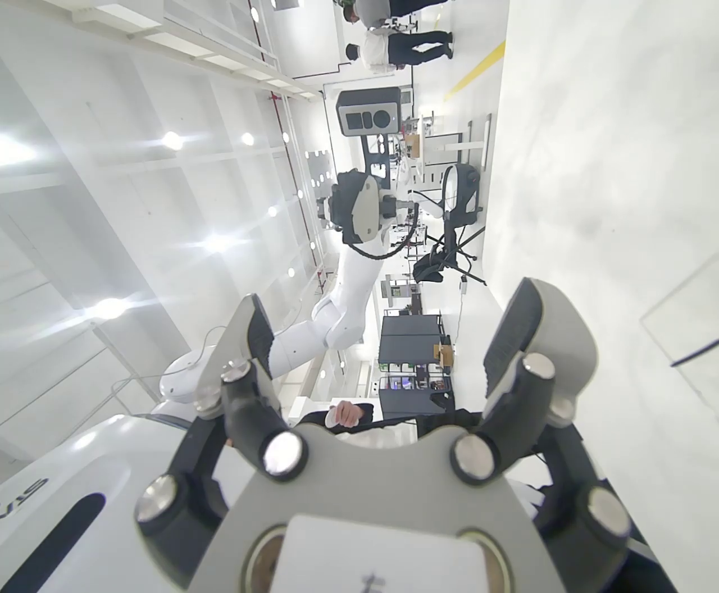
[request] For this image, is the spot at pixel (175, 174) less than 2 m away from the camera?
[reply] no
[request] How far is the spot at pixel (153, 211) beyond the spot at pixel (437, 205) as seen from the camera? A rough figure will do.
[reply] approx. 0.5 m
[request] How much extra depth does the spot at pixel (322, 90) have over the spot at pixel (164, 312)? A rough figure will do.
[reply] approx. 2.2 m
